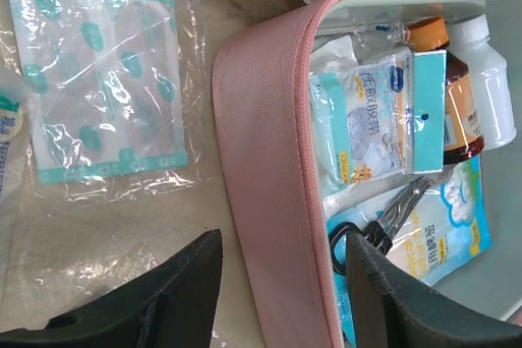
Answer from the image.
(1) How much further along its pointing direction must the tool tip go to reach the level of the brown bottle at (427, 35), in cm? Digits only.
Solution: 15.7
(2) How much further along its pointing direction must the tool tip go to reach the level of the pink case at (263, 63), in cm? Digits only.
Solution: 6.5
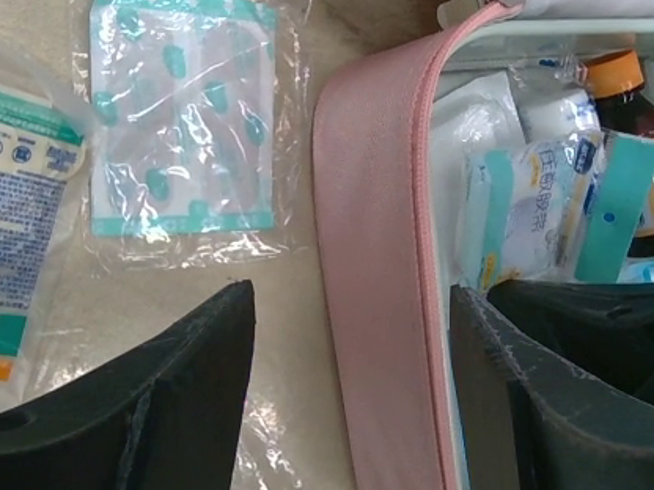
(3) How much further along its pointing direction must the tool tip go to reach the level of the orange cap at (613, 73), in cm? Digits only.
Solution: 15.3
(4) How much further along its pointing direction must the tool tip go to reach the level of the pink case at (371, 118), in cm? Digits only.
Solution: 7.5
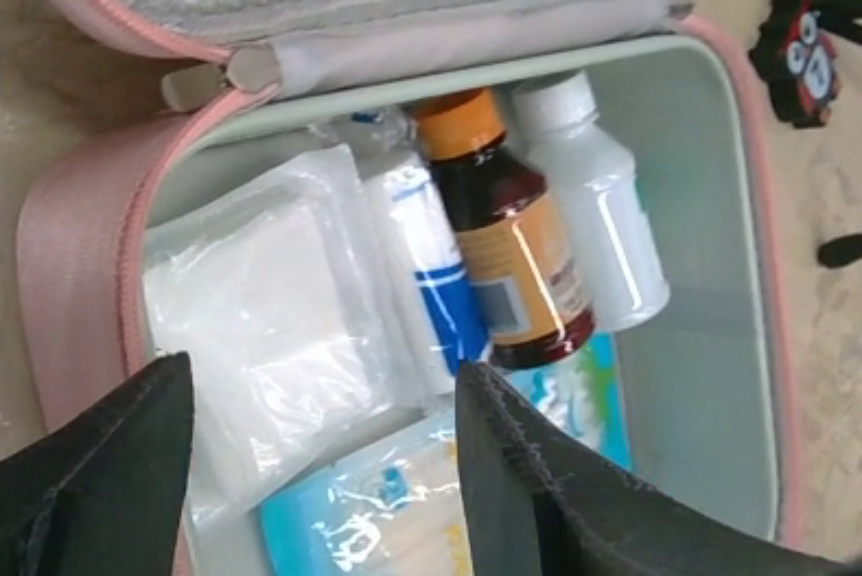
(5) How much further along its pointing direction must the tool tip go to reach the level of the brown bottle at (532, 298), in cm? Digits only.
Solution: 10.1
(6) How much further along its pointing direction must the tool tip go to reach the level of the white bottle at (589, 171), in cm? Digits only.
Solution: 14.9
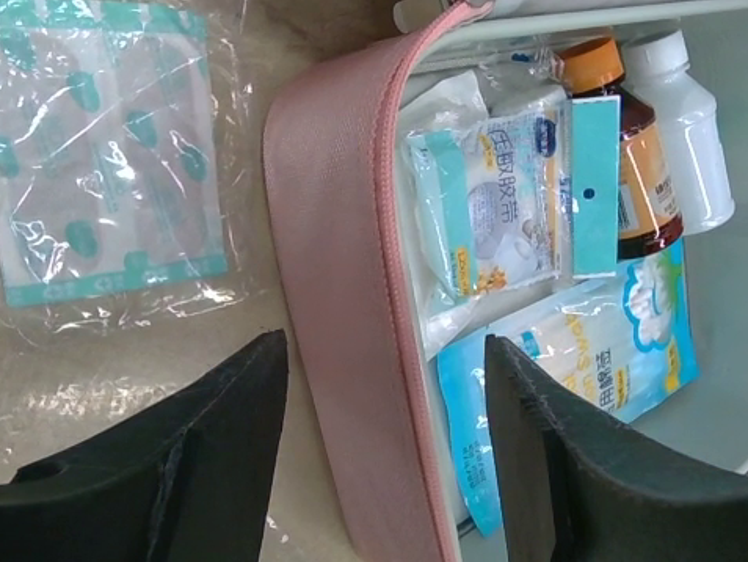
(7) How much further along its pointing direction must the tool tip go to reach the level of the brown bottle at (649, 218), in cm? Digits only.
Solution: 11.4
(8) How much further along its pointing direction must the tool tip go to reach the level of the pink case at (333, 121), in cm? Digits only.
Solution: 6.1
